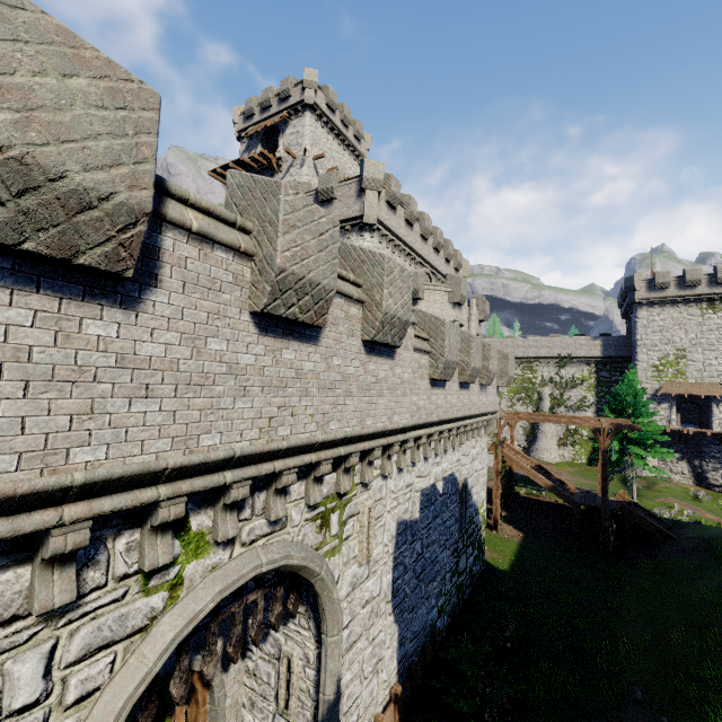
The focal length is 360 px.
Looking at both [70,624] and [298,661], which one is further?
[298,661]

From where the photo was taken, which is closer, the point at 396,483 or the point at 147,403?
the point at 147,403

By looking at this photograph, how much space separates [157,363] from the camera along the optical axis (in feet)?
13.0

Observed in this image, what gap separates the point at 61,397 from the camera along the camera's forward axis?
10.7 ft

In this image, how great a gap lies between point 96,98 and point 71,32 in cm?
46

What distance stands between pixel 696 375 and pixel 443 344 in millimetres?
43489

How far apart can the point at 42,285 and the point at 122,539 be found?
2.89 meters

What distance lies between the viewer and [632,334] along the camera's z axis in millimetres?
43469

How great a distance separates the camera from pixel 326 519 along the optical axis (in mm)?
7426

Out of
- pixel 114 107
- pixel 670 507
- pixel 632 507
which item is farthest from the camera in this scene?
pixel 670 507

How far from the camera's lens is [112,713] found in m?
3.88

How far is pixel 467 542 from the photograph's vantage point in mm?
16531

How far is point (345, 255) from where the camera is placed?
26.1 feet

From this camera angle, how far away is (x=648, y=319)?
135ft

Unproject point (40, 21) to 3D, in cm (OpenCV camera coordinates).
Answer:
(-240, -254, 270)

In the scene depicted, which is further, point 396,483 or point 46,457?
point 396,483

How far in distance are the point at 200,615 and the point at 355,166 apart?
149 ft

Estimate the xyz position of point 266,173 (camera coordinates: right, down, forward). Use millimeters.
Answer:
(-9679, -19300, 37094)

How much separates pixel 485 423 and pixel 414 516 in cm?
806

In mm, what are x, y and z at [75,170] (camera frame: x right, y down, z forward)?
(-2287, -1520, 2887)

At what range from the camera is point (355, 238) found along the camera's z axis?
2386cm

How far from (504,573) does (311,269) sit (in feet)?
65.9

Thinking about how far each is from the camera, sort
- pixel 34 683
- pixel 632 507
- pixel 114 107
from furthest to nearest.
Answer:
pixel 632 507 > pixel 34 683 > pixel 114 107
